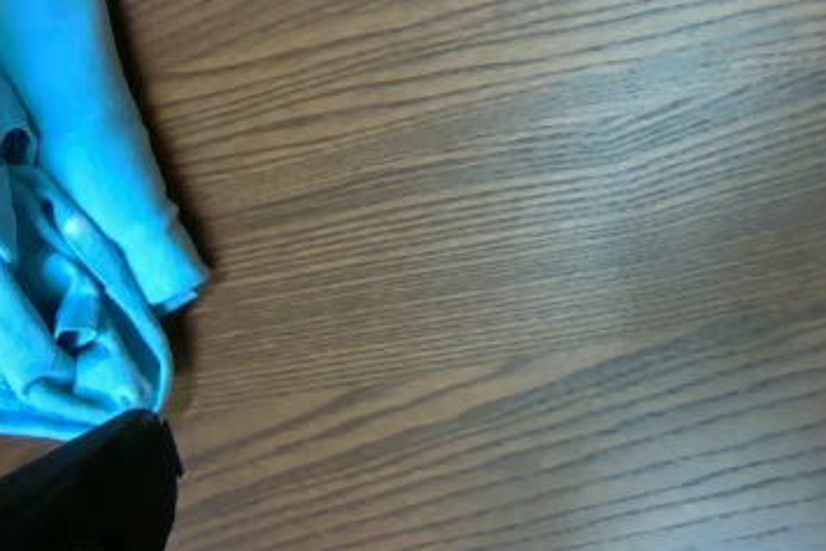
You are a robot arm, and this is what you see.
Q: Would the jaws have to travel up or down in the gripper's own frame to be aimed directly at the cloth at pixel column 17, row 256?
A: down
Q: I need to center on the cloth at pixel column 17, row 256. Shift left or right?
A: left
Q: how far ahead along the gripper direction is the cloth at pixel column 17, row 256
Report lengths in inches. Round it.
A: 8 in
